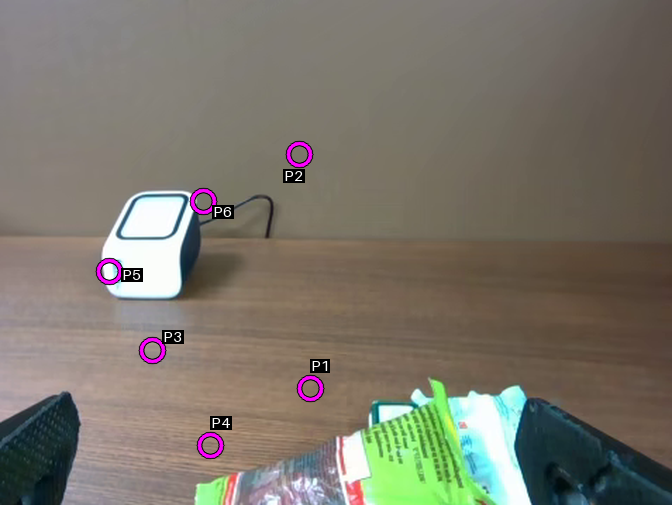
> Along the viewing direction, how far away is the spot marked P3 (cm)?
about 41.1 cm
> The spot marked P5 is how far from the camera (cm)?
about 48.2 cm
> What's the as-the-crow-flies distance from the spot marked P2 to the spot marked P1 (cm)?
about 32.6 cm
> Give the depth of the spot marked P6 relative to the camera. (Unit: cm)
about 63.0 cm
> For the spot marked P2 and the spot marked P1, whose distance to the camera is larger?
the spot marked P2
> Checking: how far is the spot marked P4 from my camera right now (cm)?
about 31.6 cm
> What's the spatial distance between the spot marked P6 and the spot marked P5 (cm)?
about 18.6 cm
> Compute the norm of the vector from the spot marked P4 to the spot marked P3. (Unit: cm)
about 13.3 cm
